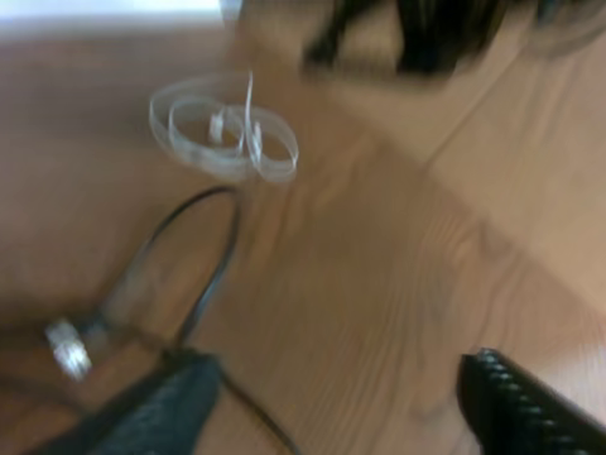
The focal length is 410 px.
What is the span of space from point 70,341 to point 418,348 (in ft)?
0.971

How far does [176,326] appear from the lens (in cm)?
31.0

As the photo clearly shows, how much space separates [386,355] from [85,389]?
241 millimetres

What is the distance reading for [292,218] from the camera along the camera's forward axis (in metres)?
0.446

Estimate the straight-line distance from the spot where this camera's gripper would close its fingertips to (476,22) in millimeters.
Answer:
157

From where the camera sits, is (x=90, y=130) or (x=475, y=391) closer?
(x=475, y=391)

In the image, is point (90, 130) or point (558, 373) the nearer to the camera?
point (90, 130)

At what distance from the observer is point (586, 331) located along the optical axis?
56.3cm

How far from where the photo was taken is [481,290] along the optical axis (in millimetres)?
514

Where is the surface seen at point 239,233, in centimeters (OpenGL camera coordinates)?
(-6.0, -0.5, -39.8)

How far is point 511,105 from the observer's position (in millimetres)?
558

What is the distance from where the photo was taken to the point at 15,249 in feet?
0.977

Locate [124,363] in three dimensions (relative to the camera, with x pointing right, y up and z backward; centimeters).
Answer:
(-11.6, -8.9, -27.8)

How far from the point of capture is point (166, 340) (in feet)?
0.982

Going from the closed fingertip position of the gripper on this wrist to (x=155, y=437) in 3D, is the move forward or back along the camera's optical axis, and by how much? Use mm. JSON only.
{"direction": "back", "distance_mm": 19}

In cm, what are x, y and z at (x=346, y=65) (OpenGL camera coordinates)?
(2.7, 9.8, -24.6)

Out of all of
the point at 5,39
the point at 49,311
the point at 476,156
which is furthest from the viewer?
the point at 476,156

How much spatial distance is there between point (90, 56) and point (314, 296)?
368 millimetres

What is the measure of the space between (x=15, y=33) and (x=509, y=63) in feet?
1.920

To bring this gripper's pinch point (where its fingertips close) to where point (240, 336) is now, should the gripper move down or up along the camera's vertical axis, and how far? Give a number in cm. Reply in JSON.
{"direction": "down", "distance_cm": 5.2}

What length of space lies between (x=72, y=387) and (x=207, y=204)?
19.7 cm

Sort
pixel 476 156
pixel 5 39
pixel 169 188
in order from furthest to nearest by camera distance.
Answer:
pixel 476 156 > pixel 5 39 > pixel 169 188

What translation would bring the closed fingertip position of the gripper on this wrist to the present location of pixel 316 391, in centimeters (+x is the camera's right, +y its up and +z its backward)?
(0.3, -9.5, -22.7)

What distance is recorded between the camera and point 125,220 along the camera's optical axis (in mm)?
353

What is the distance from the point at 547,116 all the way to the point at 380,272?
0.338 metres

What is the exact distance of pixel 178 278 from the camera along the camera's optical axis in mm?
338

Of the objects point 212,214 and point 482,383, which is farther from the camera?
point 212,214
